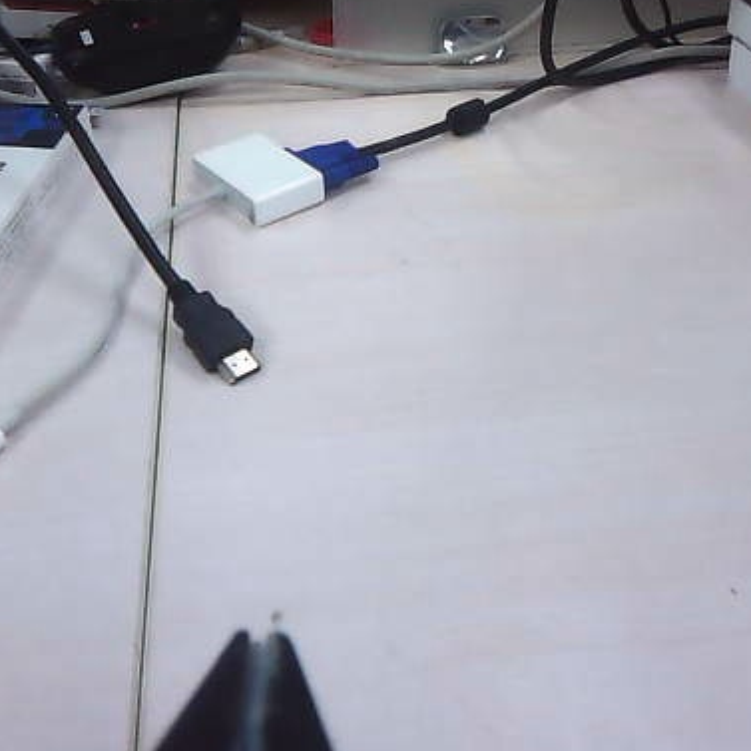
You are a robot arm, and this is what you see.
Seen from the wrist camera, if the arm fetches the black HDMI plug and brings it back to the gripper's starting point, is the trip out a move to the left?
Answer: Yes.
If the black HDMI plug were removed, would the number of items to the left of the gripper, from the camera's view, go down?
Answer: Yes.
